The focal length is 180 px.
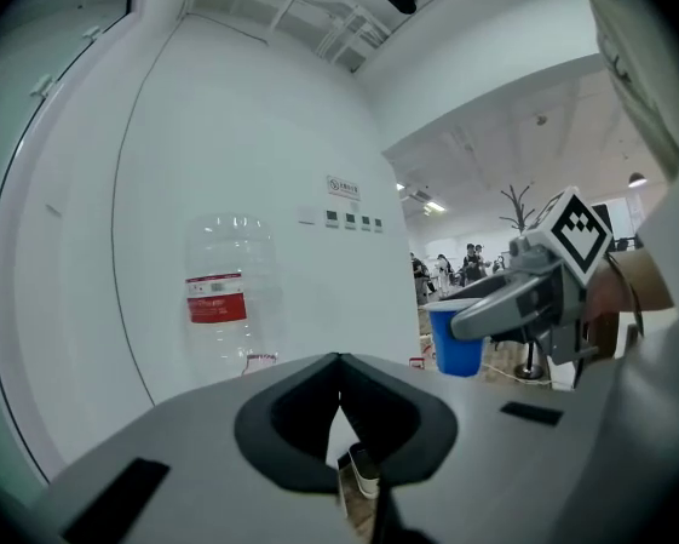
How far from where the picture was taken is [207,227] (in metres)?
0.347

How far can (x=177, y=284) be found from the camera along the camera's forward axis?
48.0 cm

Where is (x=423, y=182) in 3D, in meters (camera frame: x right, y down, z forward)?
(2.255, -2.382, 4.370)

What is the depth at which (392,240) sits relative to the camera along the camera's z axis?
1303 millimetres

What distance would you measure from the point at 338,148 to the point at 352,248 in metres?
0.681

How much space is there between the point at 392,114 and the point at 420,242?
5.485 meters

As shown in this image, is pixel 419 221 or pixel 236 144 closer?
pixel 236 144

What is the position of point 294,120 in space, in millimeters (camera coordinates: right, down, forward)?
(-251, -873, 847)

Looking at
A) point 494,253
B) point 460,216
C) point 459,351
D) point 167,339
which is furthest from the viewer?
point 460,216

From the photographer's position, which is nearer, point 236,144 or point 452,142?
point 236,144

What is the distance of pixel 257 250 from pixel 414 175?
15.468ft

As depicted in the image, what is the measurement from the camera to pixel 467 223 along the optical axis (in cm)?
525.3

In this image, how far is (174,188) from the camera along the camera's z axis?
18.86 inches

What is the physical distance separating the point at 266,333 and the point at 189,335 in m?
0.319

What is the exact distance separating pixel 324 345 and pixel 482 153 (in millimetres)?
5049

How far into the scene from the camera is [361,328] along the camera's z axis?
100.4 centimetres

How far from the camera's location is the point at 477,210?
5.002 metres

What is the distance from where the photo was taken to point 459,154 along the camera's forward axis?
3.185m

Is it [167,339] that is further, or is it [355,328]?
[355,328]

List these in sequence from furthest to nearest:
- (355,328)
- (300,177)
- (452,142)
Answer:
(452,142) → (355,328) → (300,177)

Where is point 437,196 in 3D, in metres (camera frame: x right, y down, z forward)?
(3.036, -2.289, 5.029)

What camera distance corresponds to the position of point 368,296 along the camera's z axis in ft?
3.513

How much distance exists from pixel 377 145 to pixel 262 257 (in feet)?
4.959
